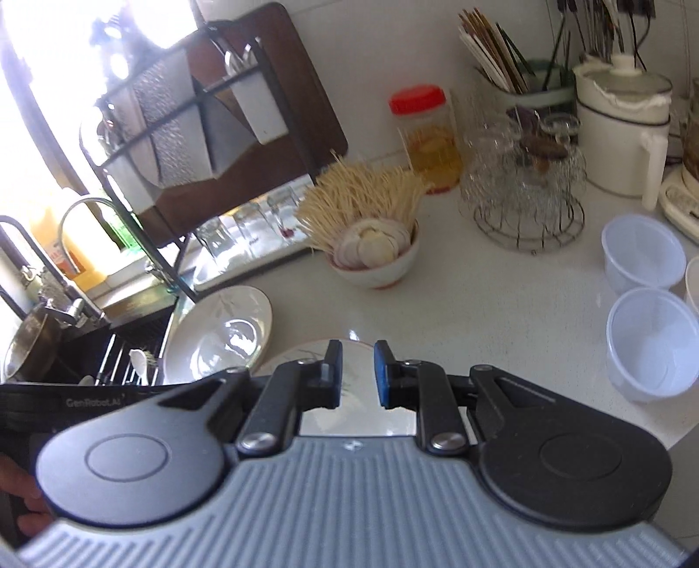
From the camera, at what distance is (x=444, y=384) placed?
82 mm

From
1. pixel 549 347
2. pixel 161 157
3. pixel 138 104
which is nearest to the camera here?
pixel 549 347

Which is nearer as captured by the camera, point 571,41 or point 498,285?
point 498,285

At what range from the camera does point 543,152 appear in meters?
0.286

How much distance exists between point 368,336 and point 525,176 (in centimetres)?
25.7

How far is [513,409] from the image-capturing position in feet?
0.209

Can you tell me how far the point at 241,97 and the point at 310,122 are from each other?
0.437ft

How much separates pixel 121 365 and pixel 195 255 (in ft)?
1.022

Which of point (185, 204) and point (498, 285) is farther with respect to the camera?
point (185, 204)

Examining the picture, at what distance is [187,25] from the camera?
1.221 feet

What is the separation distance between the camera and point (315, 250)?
0.512 metres

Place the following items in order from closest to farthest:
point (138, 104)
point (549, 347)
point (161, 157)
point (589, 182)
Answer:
point (549, 347)
point (138, 104)
point (161, 157)
point (589, 182)

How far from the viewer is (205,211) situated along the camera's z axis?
0.516 metres

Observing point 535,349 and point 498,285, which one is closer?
point 535,349

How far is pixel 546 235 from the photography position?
1.218ft

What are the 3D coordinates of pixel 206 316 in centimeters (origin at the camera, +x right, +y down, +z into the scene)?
(-22.5, 7.0, 45.2)

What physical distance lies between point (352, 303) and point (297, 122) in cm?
24.5

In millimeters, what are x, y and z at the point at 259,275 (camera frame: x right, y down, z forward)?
(-156, 7, 514)

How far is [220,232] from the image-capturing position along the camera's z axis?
534 millimetres

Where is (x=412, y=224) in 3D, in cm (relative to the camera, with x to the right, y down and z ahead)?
(6.7, -5.5, 37.4)

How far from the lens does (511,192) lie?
1.102ft

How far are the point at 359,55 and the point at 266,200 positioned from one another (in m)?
0.290

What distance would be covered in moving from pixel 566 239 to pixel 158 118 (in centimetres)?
55.8
